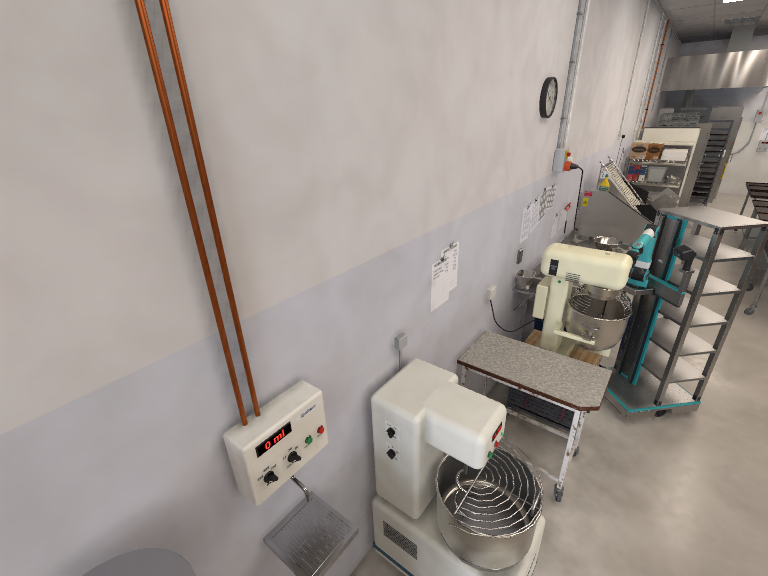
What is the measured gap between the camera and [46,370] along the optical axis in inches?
32.09

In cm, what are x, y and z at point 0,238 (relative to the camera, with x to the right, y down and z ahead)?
(-72.0, -9.3, 71.0)

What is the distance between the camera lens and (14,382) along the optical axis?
30.60 inches

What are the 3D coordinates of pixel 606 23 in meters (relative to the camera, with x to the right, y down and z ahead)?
(2.195, -2.610, 3.734)

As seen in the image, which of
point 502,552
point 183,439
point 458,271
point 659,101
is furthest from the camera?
point 659,101

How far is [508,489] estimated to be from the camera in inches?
80.50

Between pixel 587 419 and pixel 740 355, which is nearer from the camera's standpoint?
pixel 587 419

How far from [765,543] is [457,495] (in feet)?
6.509

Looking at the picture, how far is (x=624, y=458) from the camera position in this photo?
2842 millimetres

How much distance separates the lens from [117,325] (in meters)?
0.904

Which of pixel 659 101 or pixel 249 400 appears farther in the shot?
pixel 659 101

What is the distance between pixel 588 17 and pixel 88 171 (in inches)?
156.52

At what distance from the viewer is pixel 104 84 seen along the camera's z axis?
777 millimetres

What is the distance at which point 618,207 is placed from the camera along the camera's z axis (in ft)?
14.617

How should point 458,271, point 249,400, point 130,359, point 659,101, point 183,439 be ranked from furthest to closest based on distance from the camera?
point 659,101, point 458,271, point 249,400, point 183,439, point 130,359

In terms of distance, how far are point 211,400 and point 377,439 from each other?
96.7cm

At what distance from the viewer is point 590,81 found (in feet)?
12.400

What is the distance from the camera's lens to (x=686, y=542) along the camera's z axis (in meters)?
2.291

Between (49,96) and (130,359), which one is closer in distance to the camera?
(49,96)

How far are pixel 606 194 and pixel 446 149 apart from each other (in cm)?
349.2

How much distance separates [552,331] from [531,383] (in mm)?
683

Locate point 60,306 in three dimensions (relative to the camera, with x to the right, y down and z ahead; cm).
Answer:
(-69.0, 3.9, 80.8)

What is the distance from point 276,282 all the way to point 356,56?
81.7 cm
